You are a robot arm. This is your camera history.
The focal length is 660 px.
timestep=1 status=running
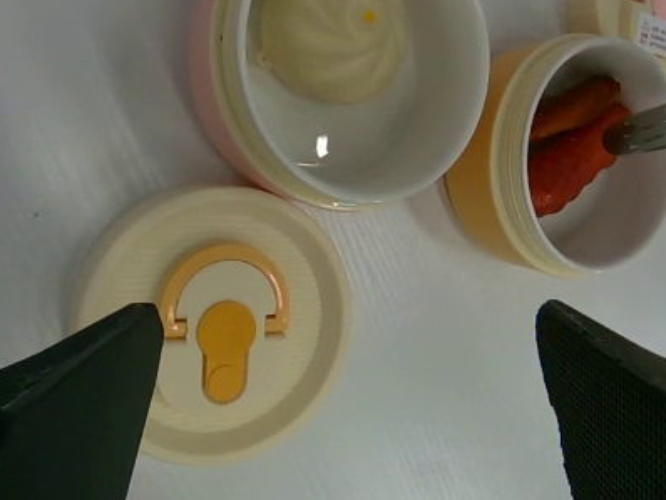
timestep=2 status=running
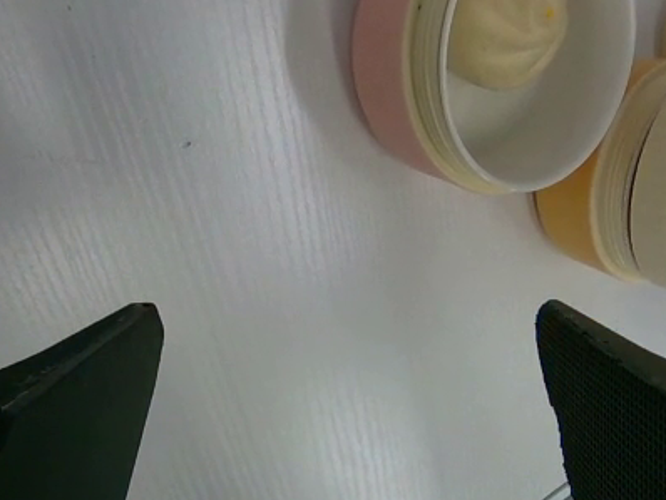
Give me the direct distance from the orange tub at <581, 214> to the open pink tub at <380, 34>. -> 14.4 centimeters
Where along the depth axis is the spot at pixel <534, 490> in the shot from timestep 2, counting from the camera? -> 42.6 centimeters
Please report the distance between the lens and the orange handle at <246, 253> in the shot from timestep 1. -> 26.5 centimeters
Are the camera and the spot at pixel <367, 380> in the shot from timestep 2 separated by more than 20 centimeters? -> yes
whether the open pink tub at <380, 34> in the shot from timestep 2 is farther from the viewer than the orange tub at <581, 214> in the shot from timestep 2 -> no
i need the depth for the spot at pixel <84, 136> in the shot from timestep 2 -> 21.8 centimeters
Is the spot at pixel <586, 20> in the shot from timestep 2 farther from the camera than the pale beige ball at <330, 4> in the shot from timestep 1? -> yes
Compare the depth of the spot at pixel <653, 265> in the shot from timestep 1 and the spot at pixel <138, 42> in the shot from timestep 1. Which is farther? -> the spot at pixel <653, 265> in the shot from timestep 1
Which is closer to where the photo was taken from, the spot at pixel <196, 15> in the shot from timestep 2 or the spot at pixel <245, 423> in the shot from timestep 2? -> the spot at pixel <196, 15> in the shot from timestep 2
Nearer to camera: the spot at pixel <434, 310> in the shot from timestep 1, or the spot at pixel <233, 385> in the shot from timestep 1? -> the spot at pixel <233, 385> in the shot from timestep 1
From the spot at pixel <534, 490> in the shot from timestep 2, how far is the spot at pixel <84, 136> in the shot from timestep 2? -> 35.7 centimeters
